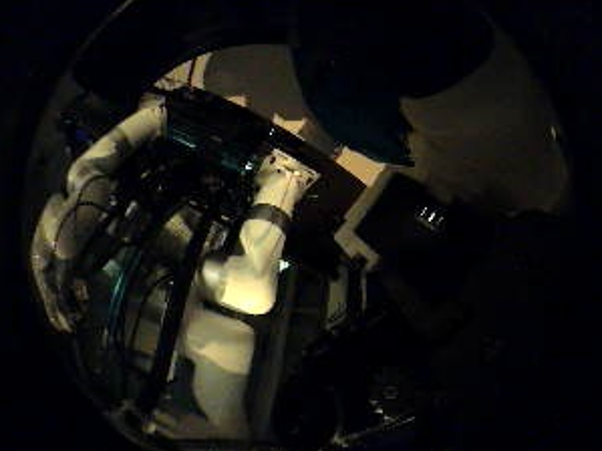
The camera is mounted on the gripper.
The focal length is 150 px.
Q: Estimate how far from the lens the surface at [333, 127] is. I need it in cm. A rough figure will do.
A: 23 cm
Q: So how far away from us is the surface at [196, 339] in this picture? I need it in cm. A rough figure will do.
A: 16 cm
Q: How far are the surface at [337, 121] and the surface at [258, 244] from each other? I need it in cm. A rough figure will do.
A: 25 cm
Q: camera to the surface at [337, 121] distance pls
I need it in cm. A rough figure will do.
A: 21 cm
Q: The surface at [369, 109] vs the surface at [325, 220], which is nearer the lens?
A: the surface at [369, 109]
